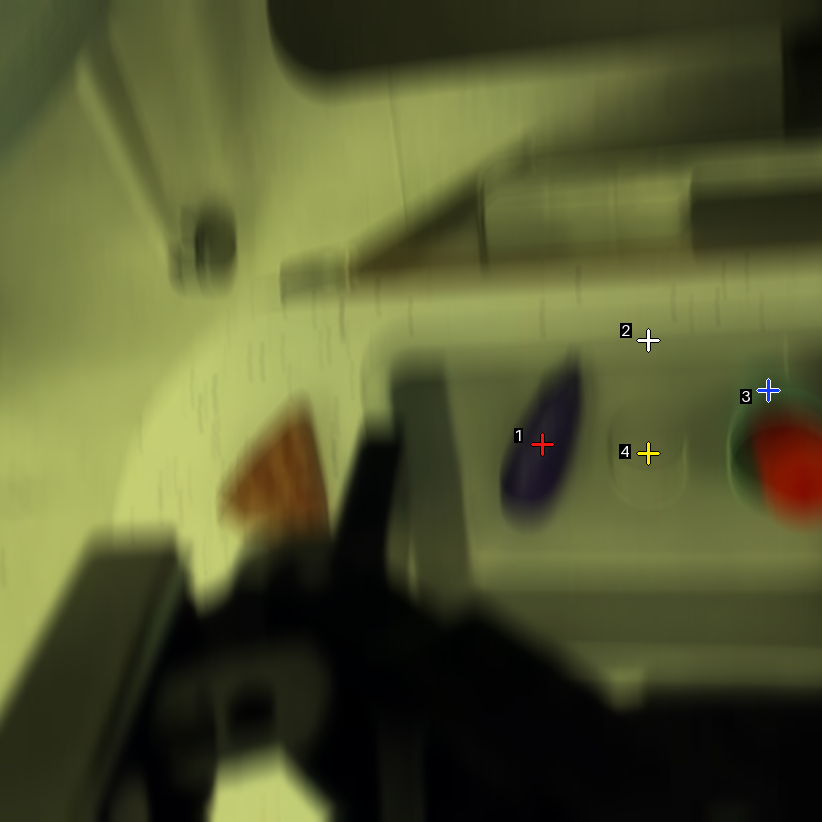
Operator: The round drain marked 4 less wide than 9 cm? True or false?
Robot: true
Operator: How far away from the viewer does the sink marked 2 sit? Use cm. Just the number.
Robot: 44.0
